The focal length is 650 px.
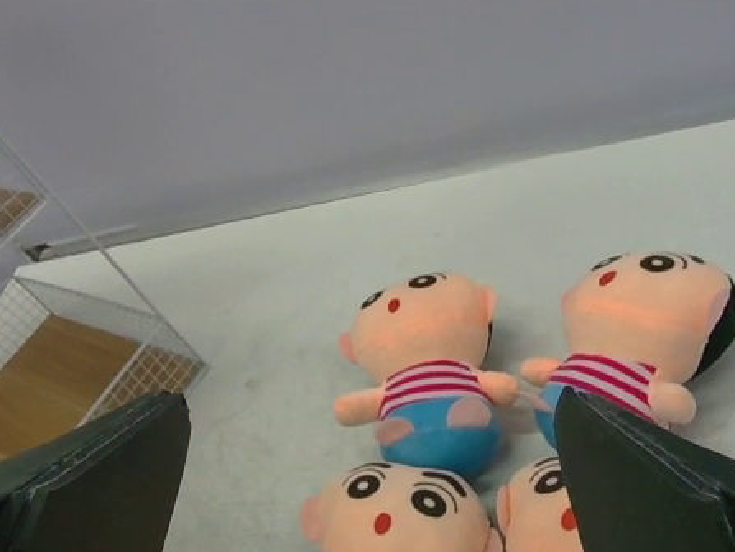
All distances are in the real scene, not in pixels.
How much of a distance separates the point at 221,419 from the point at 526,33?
485 millimetres

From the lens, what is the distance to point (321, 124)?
77.0 cm

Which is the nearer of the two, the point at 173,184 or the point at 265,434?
the point at 265,434

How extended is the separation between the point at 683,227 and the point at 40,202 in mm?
537

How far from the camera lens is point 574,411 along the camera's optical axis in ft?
0.450

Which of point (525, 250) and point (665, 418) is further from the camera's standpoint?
point (525, 250)

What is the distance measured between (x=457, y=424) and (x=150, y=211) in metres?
0.629

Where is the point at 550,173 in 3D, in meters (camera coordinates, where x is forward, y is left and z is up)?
(0.684, -0.191, 0.107)

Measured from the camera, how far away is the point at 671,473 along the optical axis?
0.299 feet

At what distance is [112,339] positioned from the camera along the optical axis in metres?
0.745

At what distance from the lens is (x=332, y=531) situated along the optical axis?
39.9 centimetres

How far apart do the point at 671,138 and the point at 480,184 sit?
19.5 cm

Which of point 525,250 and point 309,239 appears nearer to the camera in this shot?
point 525,250

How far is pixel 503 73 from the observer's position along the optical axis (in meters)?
0.690

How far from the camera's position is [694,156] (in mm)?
624

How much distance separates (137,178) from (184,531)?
50.3 cm

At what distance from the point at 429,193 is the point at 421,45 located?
155mm

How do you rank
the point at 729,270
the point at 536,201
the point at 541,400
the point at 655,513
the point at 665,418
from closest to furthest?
1. the point at 655,513
2. the point at 665,418
3. the point at 541,400
4. the point at 729,270
5. the point at 536,201

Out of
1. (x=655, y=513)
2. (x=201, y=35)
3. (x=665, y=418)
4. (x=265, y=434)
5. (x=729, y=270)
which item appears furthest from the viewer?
(x=201, y=35)

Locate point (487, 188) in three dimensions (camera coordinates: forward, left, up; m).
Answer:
(0.705, -0.130, 0.094)

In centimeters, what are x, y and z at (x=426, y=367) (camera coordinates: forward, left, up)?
(47.5, -4.4, -6.8)

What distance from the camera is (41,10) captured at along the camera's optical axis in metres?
0.708

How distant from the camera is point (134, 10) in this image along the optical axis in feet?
2.279
